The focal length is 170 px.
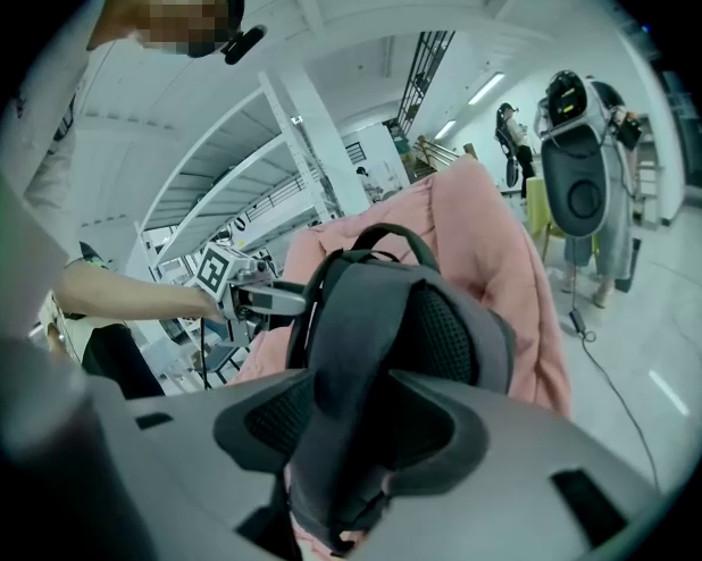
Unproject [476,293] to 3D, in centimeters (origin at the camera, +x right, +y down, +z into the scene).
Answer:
(20.0, 2.0, 23.7)

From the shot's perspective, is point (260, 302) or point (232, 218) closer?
point (260, 302)

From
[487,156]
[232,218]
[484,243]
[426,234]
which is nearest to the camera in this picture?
[484,243]

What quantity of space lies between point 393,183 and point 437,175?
327.2cm

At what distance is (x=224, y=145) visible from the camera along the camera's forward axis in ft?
3.144

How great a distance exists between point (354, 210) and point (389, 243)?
97.0 cm

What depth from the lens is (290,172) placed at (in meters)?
1.264

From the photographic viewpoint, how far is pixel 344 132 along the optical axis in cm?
598.8

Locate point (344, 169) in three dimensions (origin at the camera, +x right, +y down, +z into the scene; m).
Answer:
(-0.048, -0.846, 1.181)

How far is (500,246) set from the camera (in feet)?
0.644

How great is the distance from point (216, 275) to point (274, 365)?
0.951 feet

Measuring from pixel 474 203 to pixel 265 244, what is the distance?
1.559m

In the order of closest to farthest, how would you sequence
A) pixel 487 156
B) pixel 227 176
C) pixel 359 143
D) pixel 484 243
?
pixel 484 243 → pixel 227 176 → pixel 487 156 → pixel 359 143

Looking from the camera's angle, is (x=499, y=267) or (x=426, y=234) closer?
(x=499, y=267)

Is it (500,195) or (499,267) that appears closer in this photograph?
(499,267)

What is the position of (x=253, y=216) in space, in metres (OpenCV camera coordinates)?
(-4.357, -2.895, 6.871)

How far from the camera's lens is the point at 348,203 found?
126.4 cm

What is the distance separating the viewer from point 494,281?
0.642 feet

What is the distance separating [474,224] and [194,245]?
2.428 m

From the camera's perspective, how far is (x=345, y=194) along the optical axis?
4.077 ft

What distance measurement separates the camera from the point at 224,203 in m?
1.145

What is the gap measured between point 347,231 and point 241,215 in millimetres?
1597

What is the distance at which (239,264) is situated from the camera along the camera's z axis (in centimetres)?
21.4
